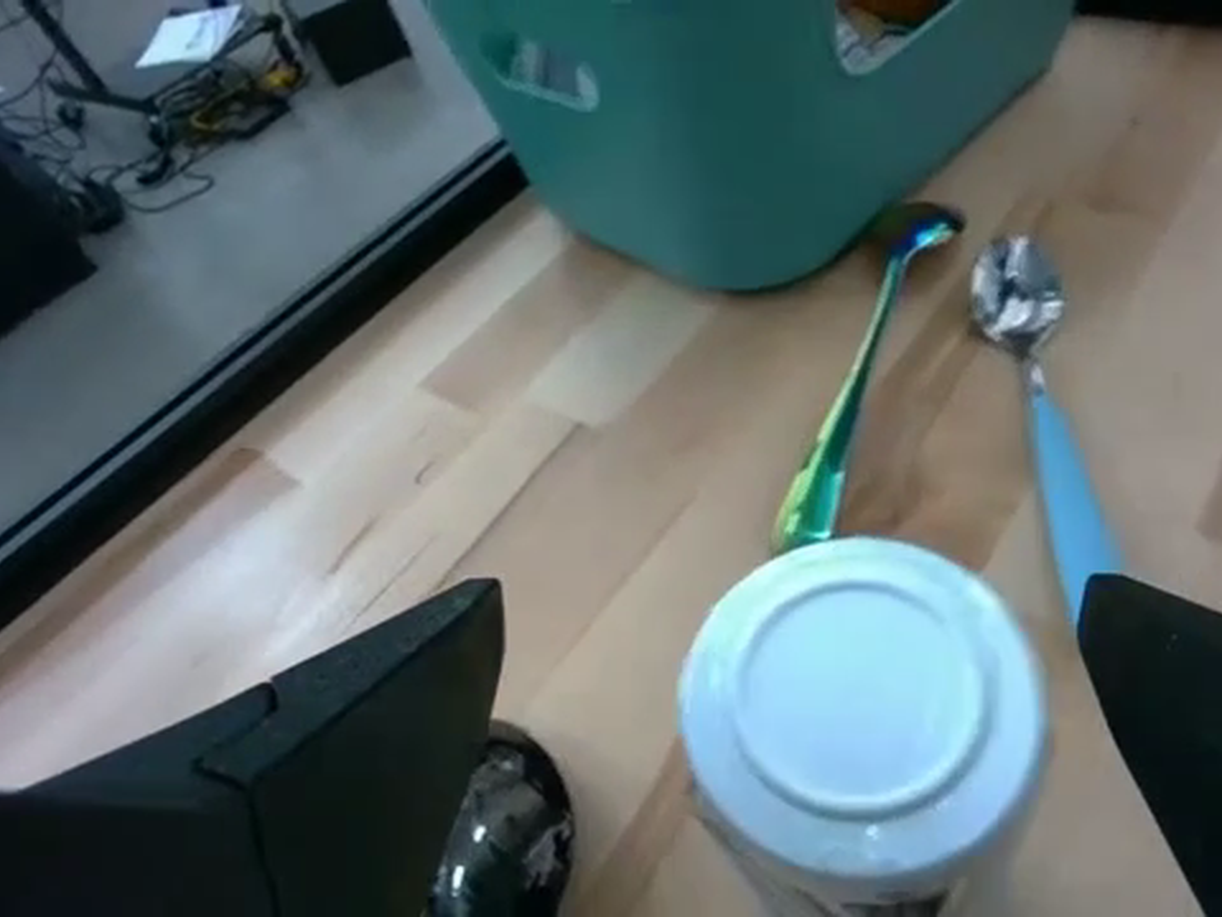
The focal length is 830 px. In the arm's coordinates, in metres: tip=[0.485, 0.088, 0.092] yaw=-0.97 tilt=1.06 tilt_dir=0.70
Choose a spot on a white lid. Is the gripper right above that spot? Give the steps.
White lid: at (864, 686)
Going straight down, the gripper lands at: (796, 609)
Offset right in the image ≈ 0.008 m
Offset up in the image ≈ -0.011 m
Image right, in the arm's axes = (cos(yaw), sin(yaw)) = (cos(-0.97), sin(-0.97)) = (0.565, -0.825)
Image up, in the arm's axes = (-sin(yaw), cos(yaw)) = (0.825, 0.565)
Move = offset right × image right + offset up × image up = 0.008 × (0.565, -0.825) + (-0.011) × (0.825, 0.565) = (-0.005, -0.013) m
Goal = tip + move = (0.485, 0.088) + (-0.005, -0.013) = (0.480, 0.075) m
Distance to move = √((-0.005)² + (-0.013)²) = 0.014 m
Lined up (within 0.02 m)? 0.014 < 0.02, so yes
